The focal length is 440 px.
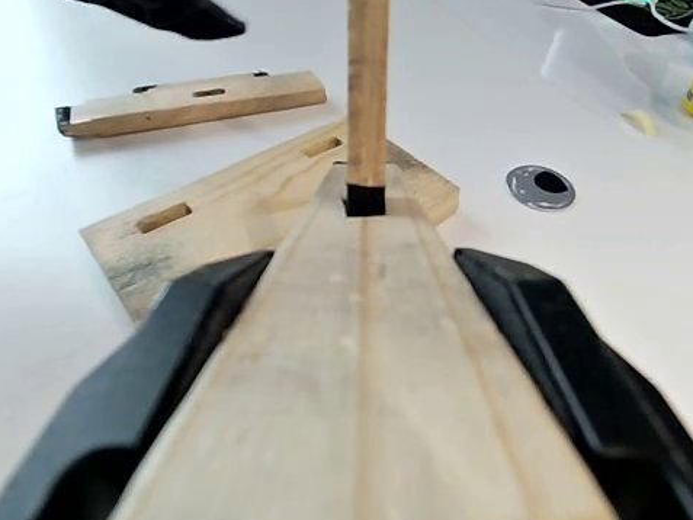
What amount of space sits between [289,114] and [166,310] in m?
0.39

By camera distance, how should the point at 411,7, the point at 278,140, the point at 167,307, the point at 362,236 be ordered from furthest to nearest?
the point at 411,7, the point at 278,140, the point at 362,236, the point at 167,307

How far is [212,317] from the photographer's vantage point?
2.86 inches

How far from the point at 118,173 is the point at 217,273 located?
13.19 inches

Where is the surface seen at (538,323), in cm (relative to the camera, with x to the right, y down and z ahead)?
(3.0, 1.0, 6.8)

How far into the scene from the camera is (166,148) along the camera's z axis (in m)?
0.39

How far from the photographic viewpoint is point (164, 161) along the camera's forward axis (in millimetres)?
377

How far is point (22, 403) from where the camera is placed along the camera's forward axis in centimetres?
24.6

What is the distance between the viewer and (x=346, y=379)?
64 mm

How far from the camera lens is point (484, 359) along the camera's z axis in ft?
0.22

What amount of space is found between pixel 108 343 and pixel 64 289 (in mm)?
55

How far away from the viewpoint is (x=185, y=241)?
0.979 ft

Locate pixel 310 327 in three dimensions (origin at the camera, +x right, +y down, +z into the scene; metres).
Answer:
(-0.006, 0.011, 0.073)

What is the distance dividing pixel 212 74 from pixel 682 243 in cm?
46.8

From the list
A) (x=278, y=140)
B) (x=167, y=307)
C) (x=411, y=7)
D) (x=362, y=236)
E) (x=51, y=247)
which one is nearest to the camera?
(x=167, y=307)

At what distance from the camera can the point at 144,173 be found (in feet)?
1.20

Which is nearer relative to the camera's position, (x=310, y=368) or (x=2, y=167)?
(x=310, y=368)

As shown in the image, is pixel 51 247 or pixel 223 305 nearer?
pixel 223 305

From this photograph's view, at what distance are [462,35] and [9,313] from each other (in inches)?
22.30

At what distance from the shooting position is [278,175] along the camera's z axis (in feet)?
1.11

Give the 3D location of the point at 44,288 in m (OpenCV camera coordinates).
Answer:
(-0.198, 0.018, 0.292)

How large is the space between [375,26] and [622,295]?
0.30 meters

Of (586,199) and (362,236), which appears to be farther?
(586,199)
